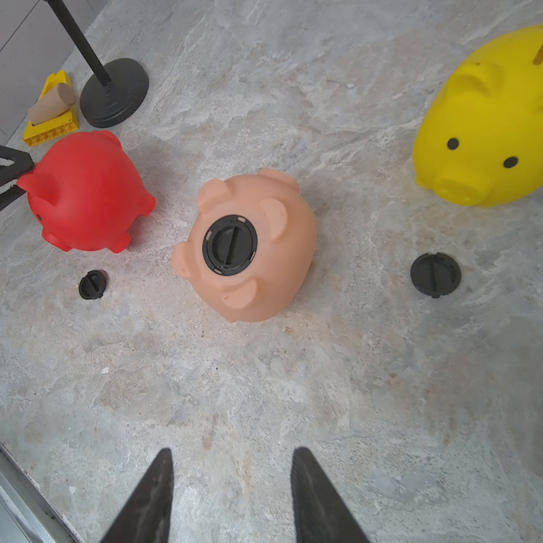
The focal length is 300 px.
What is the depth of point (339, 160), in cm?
33.3
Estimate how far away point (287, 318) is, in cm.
29.4
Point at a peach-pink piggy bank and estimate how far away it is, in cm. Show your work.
Position in the image: (244, 259)
Endpoints: (195, 221), (308, 269)
Size in the image = √((308 - 195)² + (269 - 221)²) = 123 px
Real size ≈ 9.6 cm
Depth = focal length · real size / size in the image = 300 · 9.6 / 123 = 23.4 cm
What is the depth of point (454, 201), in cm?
24.6
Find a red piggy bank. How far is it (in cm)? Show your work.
Position in the image: (84, 187)
Endpoints: (42, 225), (135, 167)
Size in the image = √((135 - 42)² + (225 - 167)²) = 110 px
Real size ≈ 10.8 cm
Depth = focal length · real size / size in the image = 300 · 10.8 / 110 = 29.5 cm
